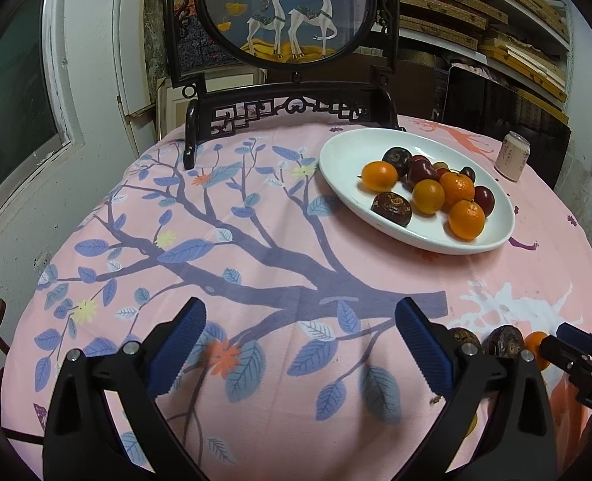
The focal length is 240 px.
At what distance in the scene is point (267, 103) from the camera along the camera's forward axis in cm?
36.0

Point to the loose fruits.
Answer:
[502, 340]

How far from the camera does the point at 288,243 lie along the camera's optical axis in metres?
0.209

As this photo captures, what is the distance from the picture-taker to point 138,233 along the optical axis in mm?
224

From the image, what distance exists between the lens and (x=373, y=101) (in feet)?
1.292

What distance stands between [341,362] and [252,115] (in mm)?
388

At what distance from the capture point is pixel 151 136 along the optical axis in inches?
45.23

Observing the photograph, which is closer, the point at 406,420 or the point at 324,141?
the point at 406,420

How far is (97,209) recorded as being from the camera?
0.248 m

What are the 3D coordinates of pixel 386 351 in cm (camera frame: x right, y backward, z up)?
(6.1, -14.2, -7.7)

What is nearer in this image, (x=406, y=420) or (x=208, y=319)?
(x=406, y=420)

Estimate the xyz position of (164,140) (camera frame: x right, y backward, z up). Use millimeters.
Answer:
(-261, -388, 194)

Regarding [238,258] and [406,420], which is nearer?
[406,420]

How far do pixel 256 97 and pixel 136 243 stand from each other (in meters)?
0.294

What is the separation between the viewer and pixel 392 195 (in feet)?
0.700

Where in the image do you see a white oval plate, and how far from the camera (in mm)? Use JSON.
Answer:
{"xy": [346, 156], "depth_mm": 294}

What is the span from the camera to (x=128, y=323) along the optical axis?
15.1 cm

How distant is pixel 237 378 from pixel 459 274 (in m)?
0.203

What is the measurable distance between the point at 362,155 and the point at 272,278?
0.223m
